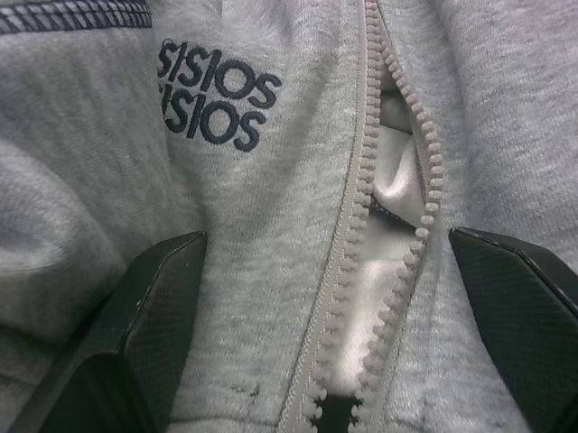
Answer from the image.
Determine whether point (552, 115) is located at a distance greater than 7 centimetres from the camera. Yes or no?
Yes.
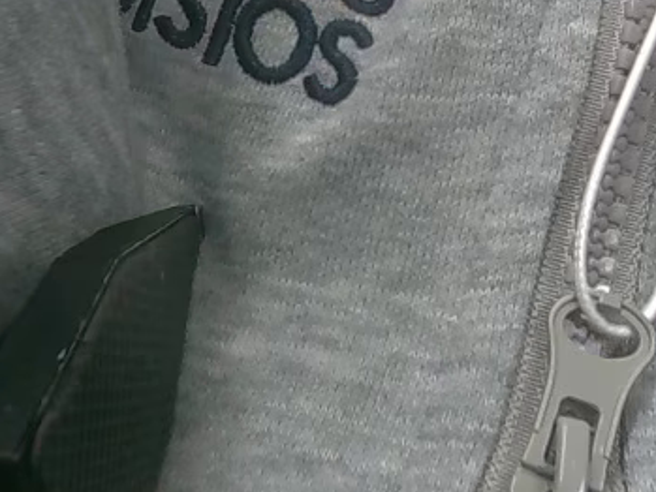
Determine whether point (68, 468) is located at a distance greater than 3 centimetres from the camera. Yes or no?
Yes.
